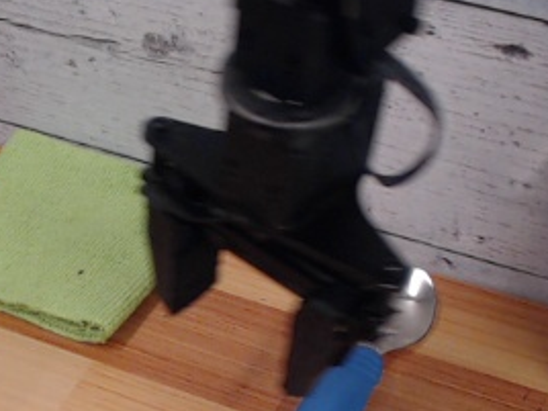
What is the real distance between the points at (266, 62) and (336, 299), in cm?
7.8
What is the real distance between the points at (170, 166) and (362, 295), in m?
0.080
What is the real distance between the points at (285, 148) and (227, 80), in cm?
2.6
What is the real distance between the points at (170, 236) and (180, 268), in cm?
2.0
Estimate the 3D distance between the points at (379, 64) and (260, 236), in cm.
6.8
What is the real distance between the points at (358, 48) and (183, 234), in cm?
10.7
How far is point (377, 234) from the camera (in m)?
0.386
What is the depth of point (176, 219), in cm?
41.7
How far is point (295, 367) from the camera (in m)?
0.414
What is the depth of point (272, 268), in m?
0.408
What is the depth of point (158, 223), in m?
0.423
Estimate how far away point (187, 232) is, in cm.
42.7
